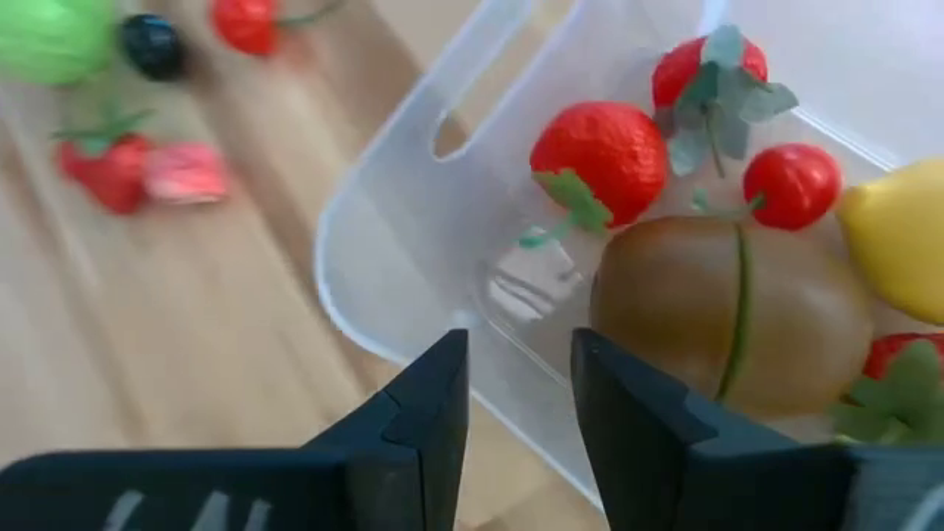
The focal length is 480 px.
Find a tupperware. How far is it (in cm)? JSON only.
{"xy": [424, 270], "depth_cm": 18.0}
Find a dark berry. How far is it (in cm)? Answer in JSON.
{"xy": [155, 52], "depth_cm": 19.4}
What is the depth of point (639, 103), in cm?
16.8
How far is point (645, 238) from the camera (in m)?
0.129
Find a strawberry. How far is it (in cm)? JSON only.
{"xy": [601, 142], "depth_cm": 14.0}
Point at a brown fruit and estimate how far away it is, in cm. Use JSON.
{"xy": [667, 304], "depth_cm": 12.2}
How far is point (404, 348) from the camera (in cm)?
17.9
